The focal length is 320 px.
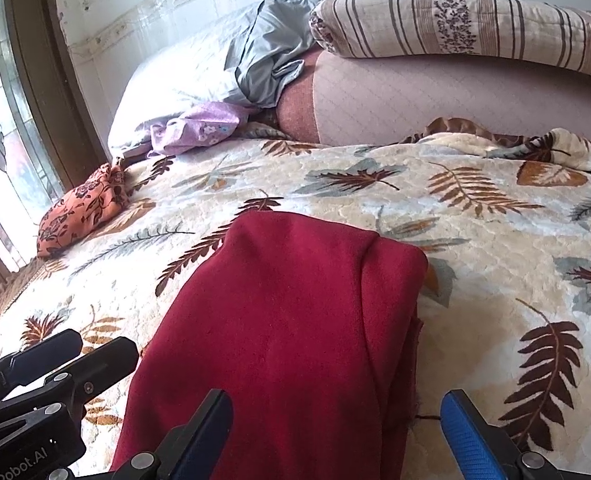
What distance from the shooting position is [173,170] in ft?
2.220

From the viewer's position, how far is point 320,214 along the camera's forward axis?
15.89 inches

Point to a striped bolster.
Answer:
[503,37]

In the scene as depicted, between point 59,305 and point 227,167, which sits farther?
point 227,167

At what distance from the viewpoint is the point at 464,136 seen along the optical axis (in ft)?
1.676

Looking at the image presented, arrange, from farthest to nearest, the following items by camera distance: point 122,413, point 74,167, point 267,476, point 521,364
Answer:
1. point 74,167
2. point 122,413
3. point 521,364
4. point 267,476

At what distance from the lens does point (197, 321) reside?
20.5 cm

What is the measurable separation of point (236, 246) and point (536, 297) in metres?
0.272

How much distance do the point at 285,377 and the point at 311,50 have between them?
30.23 inches

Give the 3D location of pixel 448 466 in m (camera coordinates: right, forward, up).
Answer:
(0.090, 0.141, -0.131)

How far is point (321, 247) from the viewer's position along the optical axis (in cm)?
23.7

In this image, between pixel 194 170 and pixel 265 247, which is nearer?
pixel 265 247

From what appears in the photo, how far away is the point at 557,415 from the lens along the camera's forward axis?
0.140 metres

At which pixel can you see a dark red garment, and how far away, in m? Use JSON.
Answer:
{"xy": [276, 357], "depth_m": 0.174}

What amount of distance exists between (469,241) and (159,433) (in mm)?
332

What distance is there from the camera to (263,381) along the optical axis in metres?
0.164

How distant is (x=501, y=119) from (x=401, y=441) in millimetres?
595

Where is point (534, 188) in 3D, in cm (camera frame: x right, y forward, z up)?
(34.7, 38.6, 9.9)

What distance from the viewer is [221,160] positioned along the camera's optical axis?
25.23 inches
